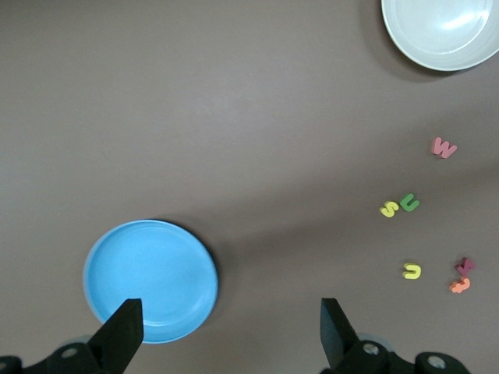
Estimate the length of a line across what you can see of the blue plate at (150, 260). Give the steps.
Physical size ≈ 19.8 cm
Edges: (90, 251), (212, 307)
Size in pixels = √((212 − 90)² + (307 − 251)²) = 134 px
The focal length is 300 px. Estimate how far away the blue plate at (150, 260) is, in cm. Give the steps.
Depth = focal length × physical size / size in pixels = 300 × 19.8 / 134 = 44.3 cm
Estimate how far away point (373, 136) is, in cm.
44.7
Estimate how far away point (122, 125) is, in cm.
44.1
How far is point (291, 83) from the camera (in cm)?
43.5
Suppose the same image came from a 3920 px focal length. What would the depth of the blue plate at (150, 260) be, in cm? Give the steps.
Depth = focal length × physical size / size in pixels = 3920 × 19.8 / 134 = 579.2 cm
